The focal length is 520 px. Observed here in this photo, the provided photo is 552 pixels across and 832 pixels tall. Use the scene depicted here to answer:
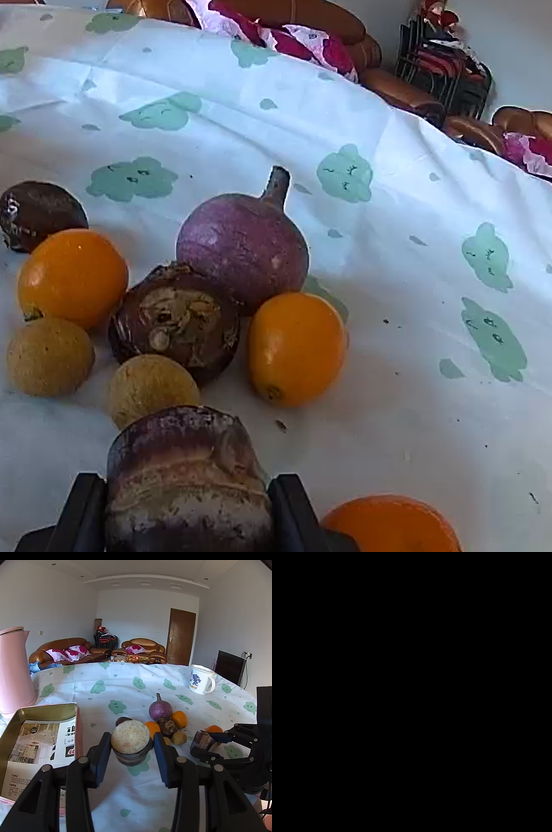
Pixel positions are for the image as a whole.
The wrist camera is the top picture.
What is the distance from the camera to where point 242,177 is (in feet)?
1.074

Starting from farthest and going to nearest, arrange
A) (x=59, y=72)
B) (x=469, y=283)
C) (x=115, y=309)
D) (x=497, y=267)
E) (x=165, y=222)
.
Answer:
(x=59, y=72), (x=497, y=267), (x=469, y=283), (x=165, y=222), (x=115, y=309)

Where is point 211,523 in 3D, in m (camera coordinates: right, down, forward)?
(-0.011, 0.046, 0.088)

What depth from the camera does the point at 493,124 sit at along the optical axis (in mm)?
3535

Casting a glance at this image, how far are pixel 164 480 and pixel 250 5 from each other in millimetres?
3023

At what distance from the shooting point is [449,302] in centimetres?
28.0

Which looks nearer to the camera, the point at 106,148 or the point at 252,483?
the point at 252,483

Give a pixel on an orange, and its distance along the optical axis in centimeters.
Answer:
(402, 546), 10.6 centimeters

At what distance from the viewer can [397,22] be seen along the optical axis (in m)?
4.022

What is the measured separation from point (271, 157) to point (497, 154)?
3.095 metres

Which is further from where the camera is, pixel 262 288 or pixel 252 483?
pixel 262 288

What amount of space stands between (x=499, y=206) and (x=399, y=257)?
13.2 cm

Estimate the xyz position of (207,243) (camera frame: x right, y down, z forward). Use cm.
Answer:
(-2.4, -1.2, 18.5)

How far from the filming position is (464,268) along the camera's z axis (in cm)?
33.9

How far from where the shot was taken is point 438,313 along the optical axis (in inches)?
10.50

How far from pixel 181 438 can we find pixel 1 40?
46.8 cm

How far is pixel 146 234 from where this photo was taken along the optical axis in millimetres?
238

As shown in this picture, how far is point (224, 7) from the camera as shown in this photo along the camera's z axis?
2376 millimetres
